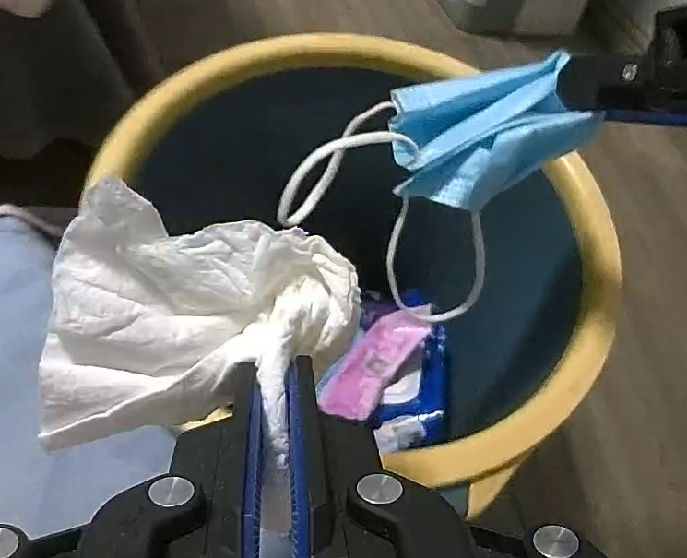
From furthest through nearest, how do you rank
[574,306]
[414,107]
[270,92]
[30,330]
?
[270,92]
[574,306]
[30,330]
[414,107]

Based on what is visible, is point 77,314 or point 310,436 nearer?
point 310,436

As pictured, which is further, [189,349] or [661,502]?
[661,502]

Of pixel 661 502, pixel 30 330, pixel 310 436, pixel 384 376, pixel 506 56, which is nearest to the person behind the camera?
pixel 310 436

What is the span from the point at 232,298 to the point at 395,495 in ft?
0.24

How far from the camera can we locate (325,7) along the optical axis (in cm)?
80.3

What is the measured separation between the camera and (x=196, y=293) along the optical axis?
137mm

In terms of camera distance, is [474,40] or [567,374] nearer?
[567,374]

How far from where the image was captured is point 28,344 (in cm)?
22.4

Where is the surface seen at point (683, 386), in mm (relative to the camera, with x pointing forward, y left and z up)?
(539, -378, -123)

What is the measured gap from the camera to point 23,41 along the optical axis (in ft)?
1.15

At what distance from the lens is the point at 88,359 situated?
128mm

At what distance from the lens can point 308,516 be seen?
0.08 m

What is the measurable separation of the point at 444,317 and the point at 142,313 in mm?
307

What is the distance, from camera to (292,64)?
317 millimetres

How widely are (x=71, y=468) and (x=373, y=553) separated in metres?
0.18

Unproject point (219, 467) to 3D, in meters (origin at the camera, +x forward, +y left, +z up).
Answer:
(0.085, 0.019, -0.030)

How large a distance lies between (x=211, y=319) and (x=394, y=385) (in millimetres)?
261

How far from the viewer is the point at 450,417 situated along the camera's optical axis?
0.41 metres

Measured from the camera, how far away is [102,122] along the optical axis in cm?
45.3

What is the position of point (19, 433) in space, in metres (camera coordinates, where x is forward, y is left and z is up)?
(0.205, 0.134, -0.068)

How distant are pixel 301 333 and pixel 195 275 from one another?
3.0 centimetres

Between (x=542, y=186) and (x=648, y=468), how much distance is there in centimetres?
35.7
